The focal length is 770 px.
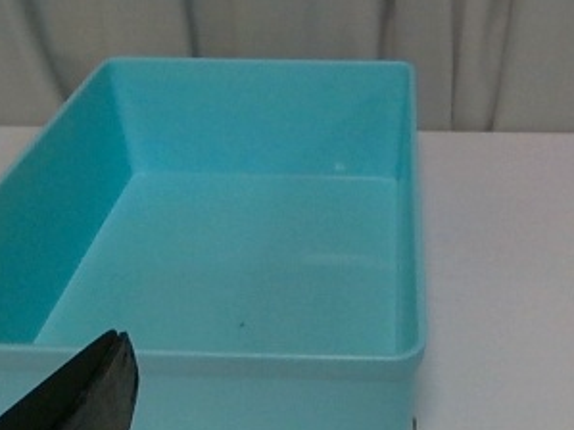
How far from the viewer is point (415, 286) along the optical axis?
1.133 feet

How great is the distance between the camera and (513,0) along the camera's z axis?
1.931 ft

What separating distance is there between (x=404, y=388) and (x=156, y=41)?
1.360ft

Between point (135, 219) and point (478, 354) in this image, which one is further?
point (135, 219)

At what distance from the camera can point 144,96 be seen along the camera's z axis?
0.60m

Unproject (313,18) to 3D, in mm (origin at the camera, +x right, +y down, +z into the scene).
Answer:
(22, -158, 610)

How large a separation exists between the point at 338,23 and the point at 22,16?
261 millimetres

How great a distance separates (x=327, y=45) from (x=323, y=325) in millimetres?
256

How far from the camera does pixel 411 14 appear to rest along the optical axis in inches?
23.50

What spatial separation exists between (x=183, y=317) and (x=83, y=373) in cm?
40.1

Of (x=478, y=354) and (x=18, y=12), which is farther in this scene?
(x=18, y=12)

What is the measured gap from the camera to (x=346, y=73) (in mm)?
567

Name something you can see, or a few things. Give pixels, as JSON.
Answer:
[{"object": "teal bin", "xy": [229, 425]}]

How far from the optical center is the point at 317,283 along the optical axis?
508mm

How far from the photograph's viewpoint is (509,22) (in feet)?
1.98

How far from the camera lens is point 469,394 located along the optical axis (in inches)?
16.96

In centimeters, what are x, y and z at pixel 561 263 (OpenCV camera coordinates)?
(19.4, 3.5, 52.7)

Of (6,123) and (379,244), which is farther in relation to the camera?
(6,123)
